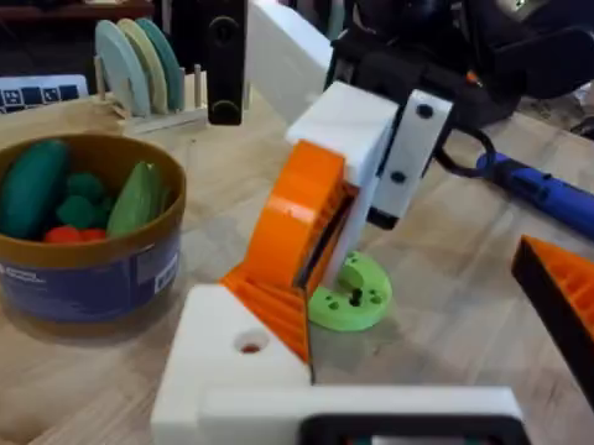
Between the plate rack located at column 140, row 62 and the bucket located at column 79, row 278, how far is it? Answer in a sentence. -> A straight line from the bucket located at column 79, row 278 to the plate rack located at column 140, row 62 would be 0.356 m long.
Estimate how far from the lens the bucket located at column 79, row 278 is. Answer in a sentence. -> The camera depth at the bucket located at column 79, row 278 is 0.274 m.
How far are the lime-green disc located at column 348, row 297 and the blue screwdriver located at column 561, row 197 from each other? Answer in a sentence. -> The distance separating the lime-green disc located at column 348, row 297 and the blue screwdriver located at column 561, row 197 is roughly 0.349 m.
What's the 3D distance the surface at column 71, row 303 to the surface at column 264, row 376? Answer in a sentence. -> As the crow flies, the surface at column 71, row 303 to the surface at column 264, row 376 is 0.227 m.
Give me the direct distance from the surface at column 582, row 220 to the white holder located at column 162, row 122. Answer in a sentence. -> Measured point to point, the surface at column 582, row 220 and the white holder located at column 162, row 122 are 0.540 m apart.
